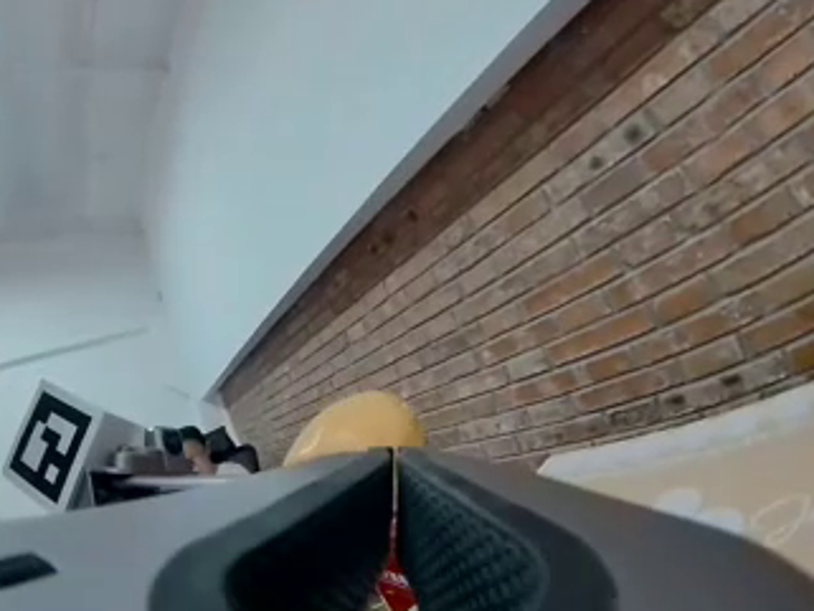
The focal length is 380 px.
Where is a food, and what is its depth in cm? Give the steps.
Location: (353, 424)
Opposite edges: (301, 432), (416, 416)
Apparent span = sqrt((416 - 301)^2 + (432 - 416)^2) = 116 px
Real span ≈ 6.3 cm
Depth = focal length * real span / apparent span = 380 * 6.3 / 116 = 20.6 cm
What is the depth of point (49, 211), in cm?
250.3
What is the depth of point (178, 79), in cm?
182.9
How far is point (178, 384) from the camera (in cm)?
273.9
